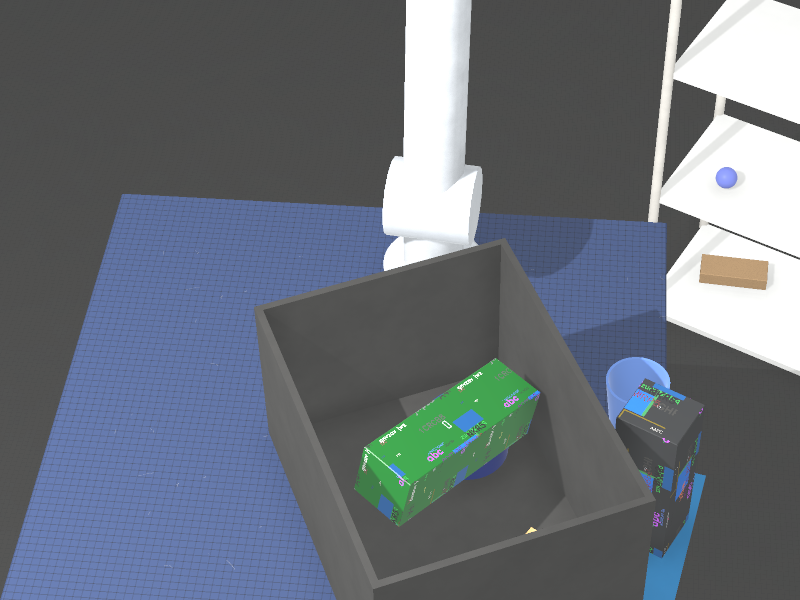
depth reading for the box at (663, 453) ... 1.91 metres.
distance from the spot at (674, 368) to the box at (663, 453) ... 1.58 metres.
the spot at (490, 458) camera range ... 2.06 metres.
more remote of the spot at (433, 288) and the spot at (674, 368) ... The spot at (674, 368).
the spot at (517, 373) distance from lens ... 2.15 metres.
